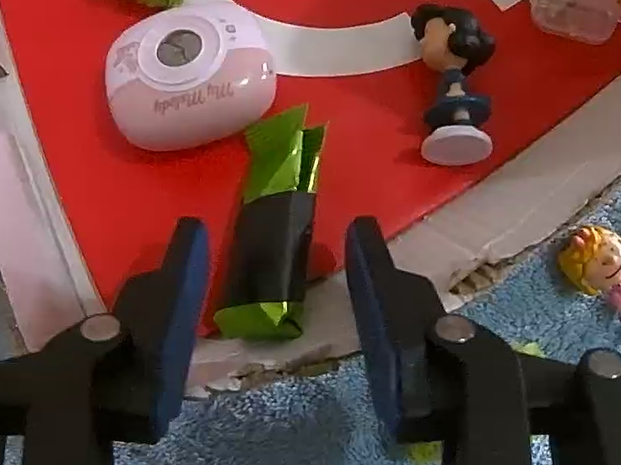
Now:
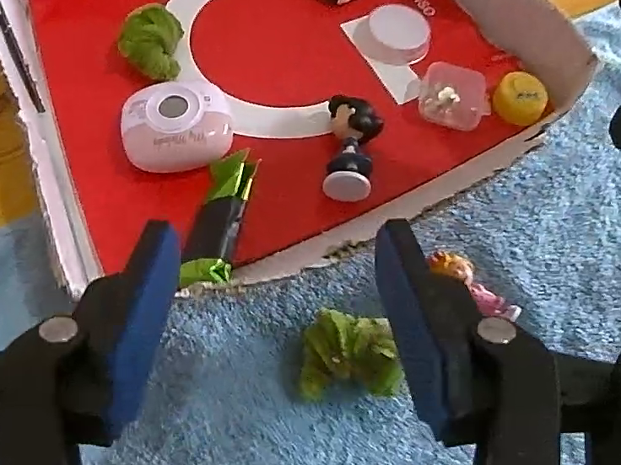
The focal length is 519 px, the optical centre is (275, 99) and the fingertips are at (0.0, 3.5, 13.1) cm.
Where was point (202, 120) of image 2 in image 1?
[226, 63]
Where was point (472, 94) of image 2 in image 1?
out of view
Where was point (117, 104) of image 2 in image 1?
[101, 52]
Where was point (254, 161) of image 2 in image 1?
[318, 125]
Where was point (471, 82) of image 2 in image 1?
out of view
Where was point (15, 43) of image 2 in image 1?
out of view
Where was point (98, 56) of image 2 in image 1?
out of view
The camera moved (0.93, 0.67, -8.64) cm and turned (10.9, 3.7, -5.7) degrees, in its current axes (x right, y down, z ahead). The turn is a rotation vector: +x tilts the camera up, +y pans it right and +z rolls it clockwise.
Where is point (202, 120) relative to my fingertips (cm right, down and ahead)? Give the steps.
In image 1: (226, 63)
Lens distortion: small
Without the rotation = (226, 63) rotated by (-10.9, -3.7, 5.7) degrees = (191, 156)
Shift in y = 156 − 120 = 36 px
Pixels from centre = 156 − 99 = 57 px
Depth = (focal length × move down − pixels from centre × move ahead) / shift = (519 × 0.67 − 57 × (-8.64)) / 36 = (347.73 − (-492.48)) / 36 = 840.21 / 36 = 23.3 cm
Right of the camera = (x − centre x) × depth / focal length = (202 − 275) × 23.3 / 519 = -3.3 cm
Down from the camera = (y − centre y) × depth / focal length = (120 − 99) × 23.3 / 519 = 0.9 cm
From the fingertips = (right, down, depth) − fingertips = (-3.3, 0.9, 23.3) − (0.0, 3.5, 13.1) = (-3.3, -2.6, 10.2) cm
Between the fingers? no
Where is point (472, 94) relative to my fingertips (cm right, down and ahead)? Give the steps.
In image 1: out of view, so can't triangulate
Estimated depth ≈ 26.5 cm
Right of the camera ≈ 10.6 cm
Down from the camera ≈ -0.2 cm
From the fingertips = (right, down, depth) − fingertips = (10.6, -0.2, 26.5) − (0.0, 3.5, 13.1) = (10.6, -3.7, 13.4) cm
Between the fingers? no
